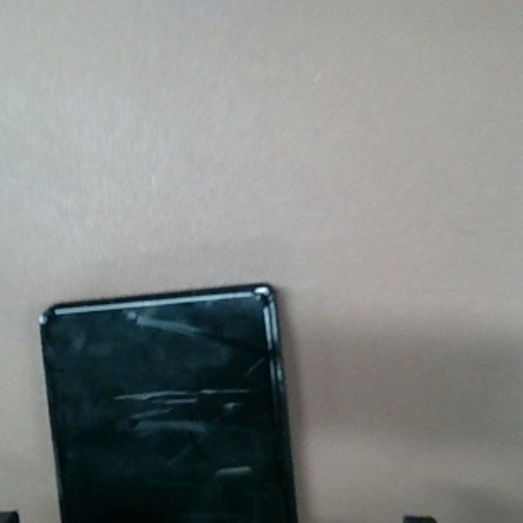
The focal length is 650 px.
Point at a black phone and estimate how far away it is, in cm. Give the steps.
Position in the image: (164, 381)
Edge pixels: (60, 511), (293, 488)
Span in pixels = √((293 − 60)² + (511 − 488)²) = 234 px
Actual span ≈ 7.2 cm
Depth = focal length × actual span ÷ span in pixels = 650 × 7.2 ÷ 234 = 20.0 cm
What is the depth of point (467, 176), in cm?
19.3
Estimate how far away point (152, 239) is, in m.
0.202
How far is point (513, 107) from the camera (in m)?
0.191
